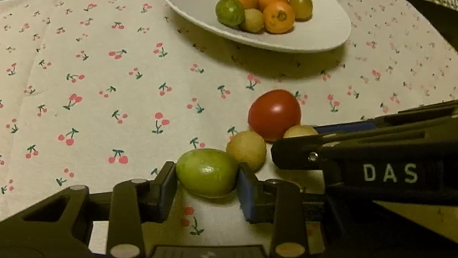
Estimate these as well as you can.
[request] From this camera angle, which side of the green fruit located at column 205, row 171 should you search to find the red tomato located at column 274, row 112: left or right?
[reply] Right
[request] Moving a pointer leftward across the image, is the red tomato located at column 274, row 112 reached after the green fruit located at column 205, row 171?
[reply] No
